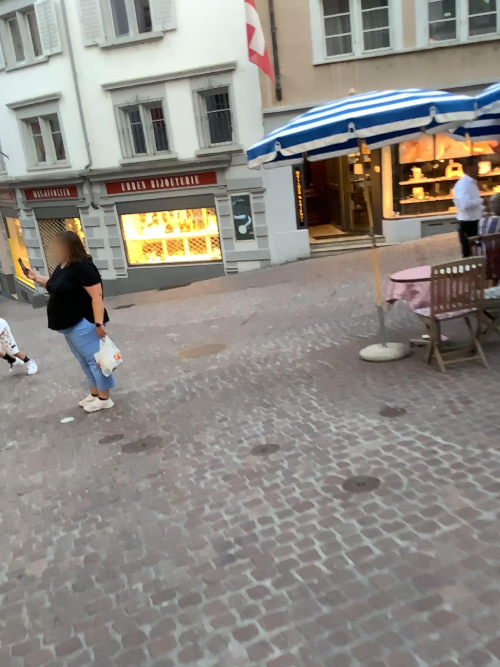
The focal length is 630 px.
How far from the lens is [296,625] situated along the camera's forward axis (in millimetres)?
2296

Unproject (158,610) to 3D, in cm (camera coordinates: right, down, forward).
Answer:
(-37, 112, 254)

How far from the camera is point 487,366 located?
16.4ft

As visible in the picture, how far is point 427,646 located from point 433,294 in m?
3.28

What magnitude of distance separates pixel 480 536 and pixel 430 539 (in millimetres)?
207

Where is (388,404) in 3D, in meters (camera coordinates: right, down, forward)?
(0.99, 0.51, 4.55)

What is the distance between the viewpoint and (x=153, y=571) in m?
2.85

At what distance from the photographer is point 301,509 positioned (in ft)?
10.5

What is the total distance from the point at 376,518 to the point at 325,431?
4.31ft

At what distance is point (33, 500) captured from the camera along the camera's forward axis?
13.0ft

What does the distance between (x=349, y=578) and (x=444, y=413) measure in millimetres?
1930

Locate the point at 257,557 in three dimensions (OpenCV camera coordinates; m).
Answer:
(0.03, 1.00, 2.82)

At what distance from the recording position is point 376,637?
2155mm

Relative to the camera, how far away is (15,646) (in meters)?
2.48

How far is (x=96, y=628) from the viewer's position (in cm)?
250

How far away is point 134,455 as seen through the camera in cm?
446

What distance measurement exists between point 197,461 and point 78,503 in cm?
79
